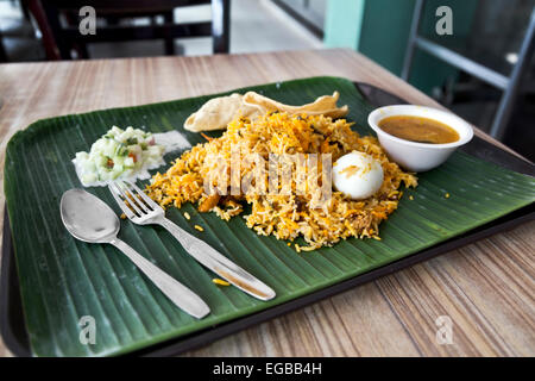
So how far away from us is the boiled egg half seen at 357,175 in this picture?
roughly 0.471 m
So how far away from us is the yellow biryani rice seen at 291,205 in this picture?
roughly 0.461 m
So how far away from us is the metal spoon seen at 106,231 in this picture?
roughly 0.431 m
So how far away from us is the metal fork seen at 188,242 in this picture?
roughly 0.424 m
So how far away from us is the white ceramic bowl seen at 415,149 in this picture?
roughly 0.502 m
